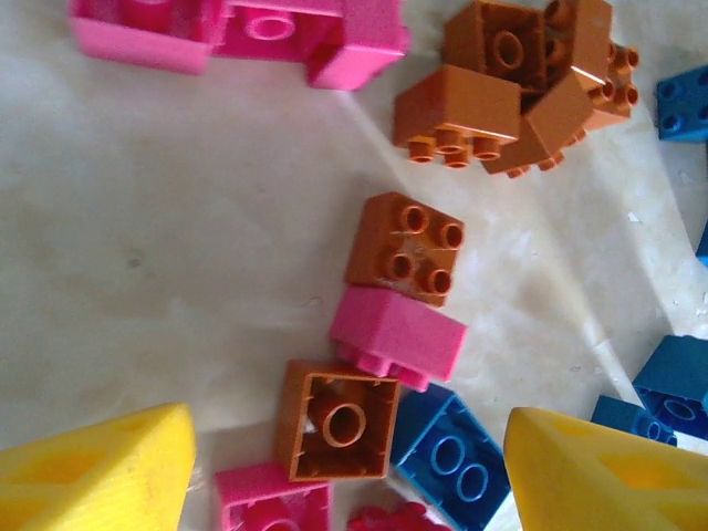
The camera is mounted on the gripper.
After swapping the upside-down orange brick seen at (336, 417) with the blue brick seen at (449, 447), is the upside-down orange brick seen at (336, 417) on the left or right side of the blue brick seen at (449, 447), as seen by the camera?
right
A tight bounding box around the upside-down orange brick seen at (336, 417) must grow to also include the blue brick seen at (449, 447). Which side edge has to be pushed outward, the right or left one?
right
